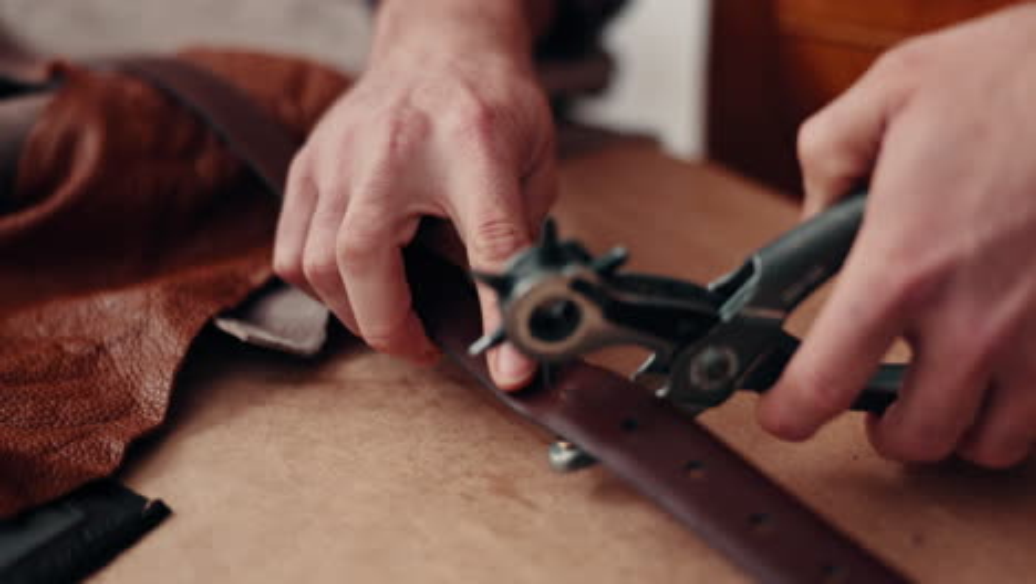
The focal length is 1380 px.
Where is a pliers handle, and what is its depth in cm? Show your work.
Location: (767, 313)
Opposite edges: (691, 408), (864, 193)
Size in the image = sqrt((864 - 691)^2 + (408 - 193)^2) = 276 px
Physical size ≈ 9.0 cm
Depth = focal length * physical size / size in the image = 1380 * 9.0 / 276 = 45.0 cm
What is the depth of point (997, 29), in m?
0.422
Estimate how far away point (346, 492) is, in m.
0.483
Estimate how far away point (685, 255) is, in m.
0.641
